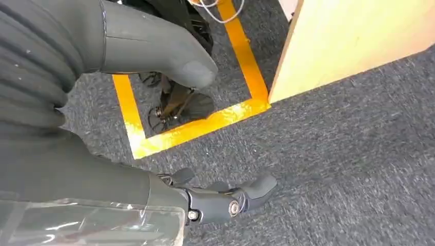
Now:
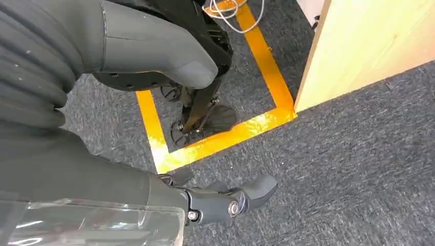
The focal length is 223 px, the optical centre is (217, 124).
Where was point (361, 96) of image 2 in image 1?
[328, 91]
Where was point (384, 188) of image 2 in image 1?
[343, 174]
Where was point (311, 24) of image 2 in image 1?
[288, 20]
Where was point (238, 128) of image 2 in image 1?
[214, 116]
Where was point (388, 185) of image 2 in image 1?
[346, 172]
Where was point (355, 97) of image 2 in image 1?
[323, 91]
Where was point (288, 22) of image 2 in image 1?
[266, 16]
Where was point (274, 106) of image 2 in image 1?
[250, 97]
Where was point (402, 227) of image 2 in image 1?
[355, 208]
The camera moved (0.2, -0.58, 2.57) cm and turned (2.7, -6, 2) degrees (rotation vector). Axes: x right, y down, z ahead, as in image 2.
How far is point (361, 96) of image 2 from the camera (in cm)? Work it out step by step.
Same point in image 1: (328, 91)
Lens distortion: small
Without the rotation = (328, 91) rotated by (-2.7, 6, -2) degrees = (357, 96)
Disparity in x = 357 - 361 = -4 px, too small to triangulate
Depth by eye ≈ 73.7 cm
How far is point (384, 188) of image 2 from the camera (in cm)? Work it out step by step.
Same point in image 1: (343, 174)
Lens distortion: small
Without the rotation = (343, 174) rotated by (-2.7, 6, -2) degrees = (380, 184)
Disparity in x = 380 - 384 = -4 px, too small to triangulate
Depth by eye ≈ 65.0 cm
